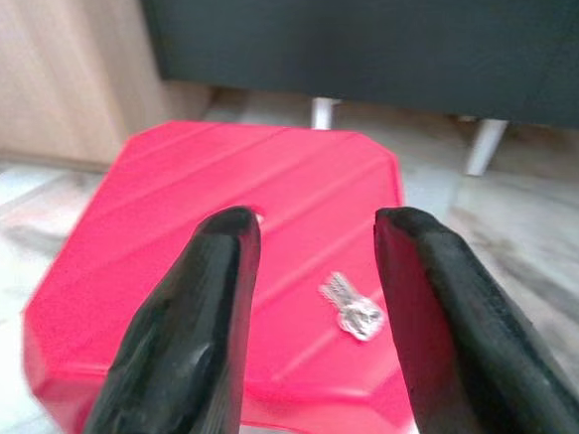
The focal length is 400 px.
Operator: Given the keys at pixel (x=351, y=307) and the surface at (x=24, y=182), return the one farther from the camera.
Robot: The surface at (x=24, y=182), it's more distant.
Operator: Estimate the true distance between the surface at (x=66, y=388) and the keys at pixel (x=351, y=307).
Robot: They're about 16.2 cm apart.
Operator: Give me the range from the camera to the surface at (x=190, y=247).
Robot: The surface at (x=190, y=247) sits about 7.2 cm away.
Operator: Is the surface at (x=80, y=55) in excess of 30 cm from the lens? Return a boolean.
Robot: True
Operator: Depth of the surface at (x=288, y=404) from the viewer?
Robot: It's 20.2 cm away.
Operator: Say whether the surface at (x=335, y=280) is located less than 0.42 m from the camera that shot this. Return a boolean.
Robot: True
